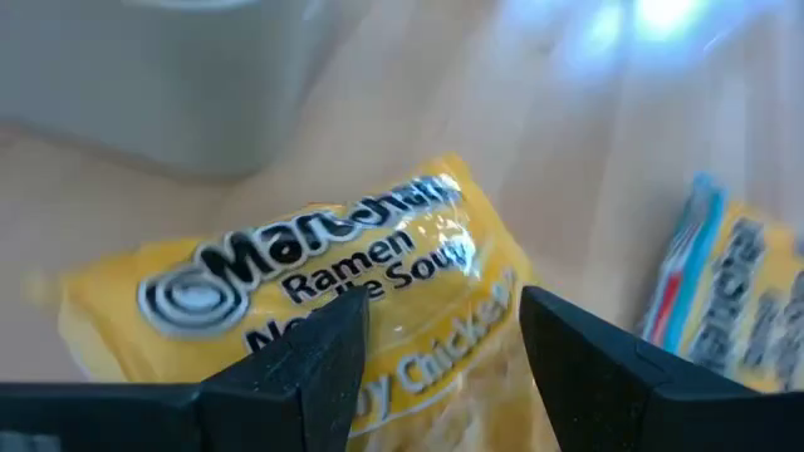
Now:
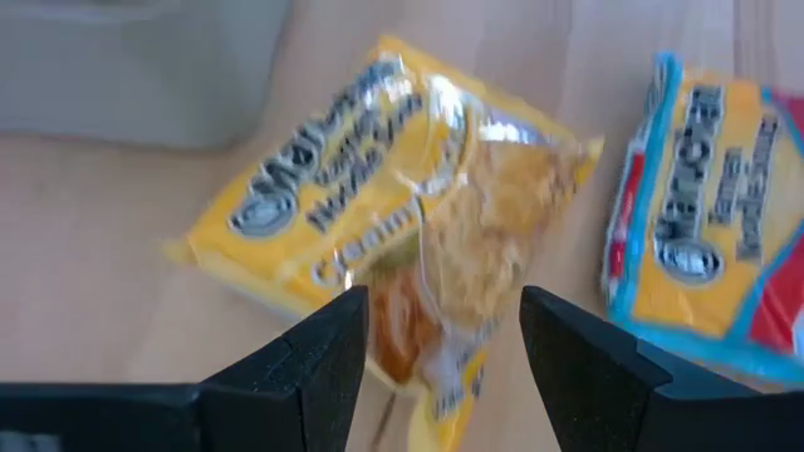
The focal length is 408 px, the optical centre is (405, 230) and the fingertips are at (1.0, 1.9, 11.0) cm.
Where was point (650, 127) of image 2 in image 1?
[688, 247]
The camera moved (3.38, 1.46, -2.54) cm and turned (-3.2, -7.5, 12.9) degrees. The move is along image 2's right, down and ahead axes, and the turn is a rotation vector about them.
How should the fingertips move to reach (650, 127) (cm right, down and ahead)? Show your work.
Match in image 1: (688, 247)
Lens distortion: small
With the camera's turn undone = (688, 247) rotated by (3.2, 7.5, -12.9) degrees = (770, 148)
Parallax in x = 770 − 650 = 120 px
Pixels from centre = 770 − 405 = 365 px
Depth = (focal length × move right − pixels from centre × move ahead) ÷ parallax = (408 × 3.38 − 365 × (-2.54)) ÷ 120 = (1379.04 − (-927.1)) ÷ 120 = 2306.14 ÷ 120 = 19.2 cm
Right of the camera = (x − centre x) × depth ÷ focal length = (650 − 405) × 19.2 ÷ 408 = 11.5 cm
Down from the camera = (y − centre y) × depth ÷ focal length = (127 − 230) × 19.2 ÷ 408 = -4.8 cm
Offset = (right, down, depth) − fingertips = (11.5, -4.8, 19.2) − (1.0, 1.9, 11.0) = (10.5, -6.7, 8.2) cm
Between the fingers? no
